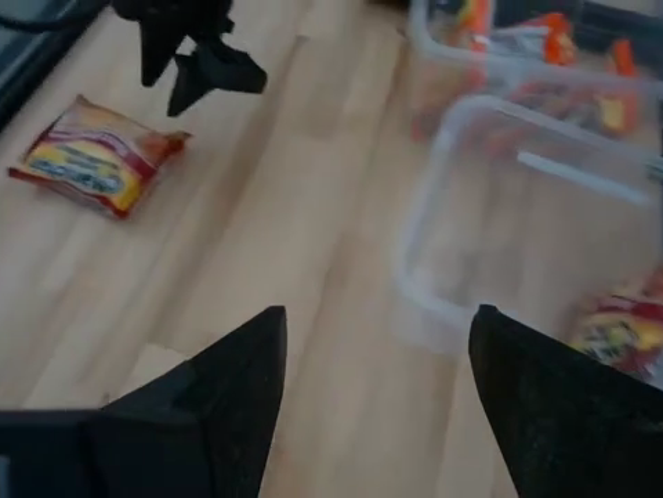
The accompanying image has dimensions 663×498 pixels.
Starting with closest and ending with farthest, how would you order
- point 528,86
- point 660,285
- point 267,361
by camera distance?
1. point 267,361
2. point 660,285
3. point 528,86

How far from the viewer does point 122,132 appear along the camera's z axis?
455 millimetres

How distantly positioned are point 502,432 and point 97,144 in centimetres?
46.6

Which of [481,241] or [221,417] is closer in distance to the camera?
[221,417]

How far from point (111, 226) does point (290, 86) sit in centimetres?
26.0

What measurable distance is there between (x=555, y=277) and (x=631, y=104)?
17.6 centimetres

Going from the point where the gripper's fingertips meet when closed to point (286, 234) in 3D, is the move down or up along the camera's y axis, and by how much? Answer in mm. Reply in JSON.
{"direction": "up", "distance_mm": 35}

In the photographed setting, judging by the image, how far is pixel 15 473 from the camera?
35 millimetres

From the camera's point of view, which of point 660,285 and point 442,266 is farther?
point 442,266

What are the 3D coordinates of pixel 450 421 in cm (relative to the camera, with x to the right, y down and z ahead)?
(10.5, 15.1, 38.8)

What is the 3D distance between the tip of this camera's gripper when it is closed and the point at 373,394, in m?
0.305

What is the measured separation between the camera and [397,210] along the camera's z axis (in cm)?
47.7

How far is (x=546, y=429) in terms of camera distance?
73 mm

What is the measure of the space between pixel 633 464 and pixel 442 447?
1.175 ft

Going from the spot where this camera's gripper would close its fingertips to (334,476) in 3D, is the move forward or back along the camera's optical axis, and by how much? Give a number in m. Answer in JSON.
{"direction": "forward", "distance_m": 0.254}

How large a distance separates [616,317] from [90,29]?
0.652 meters

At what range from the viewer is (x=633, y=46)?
18.38 inches

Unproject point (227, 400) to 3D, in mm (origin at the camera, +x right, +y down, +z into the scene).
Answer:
(-15, 22, 64)

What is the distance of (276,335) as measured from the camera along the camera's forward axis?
9.1cm

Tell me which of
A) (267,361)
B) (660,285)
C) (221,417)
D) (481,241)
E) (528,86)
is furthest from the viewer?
(481,241)

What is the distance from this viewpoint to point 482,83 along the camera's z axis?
411 millimetres

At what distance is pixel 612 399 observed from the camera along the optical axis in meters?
0.062

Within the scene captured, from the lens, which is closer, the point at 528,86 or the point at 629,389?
the point at 629,389

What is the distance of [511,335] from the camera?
86 millimetres

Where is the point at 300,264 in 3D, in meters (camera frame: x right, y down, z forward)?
(-0.030, 0.016, 0.442)

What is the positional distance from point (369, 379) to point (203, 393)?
352mm

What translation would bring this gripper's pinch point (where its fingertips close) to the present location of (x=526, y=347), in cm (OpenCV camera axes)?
(2.2, -0.2, -2.9)
